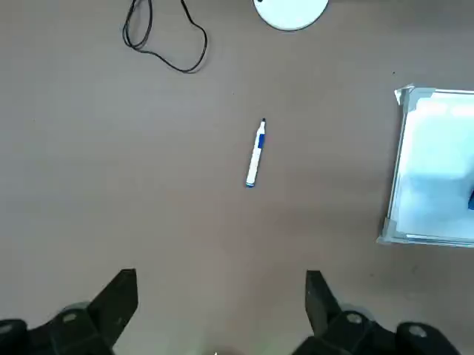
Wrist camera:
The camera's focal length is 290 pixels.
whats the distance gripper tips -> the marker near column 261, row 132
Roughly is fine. About 43 centimetres straight-line.
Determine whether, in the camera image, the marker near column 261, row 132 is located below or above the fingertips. The marker near column 261, row 132 appears above the fingertips in the camera image.
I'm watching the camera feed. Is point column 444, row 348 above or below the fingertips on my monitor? In the shot, point column 444, row 348 is below the fingertips.
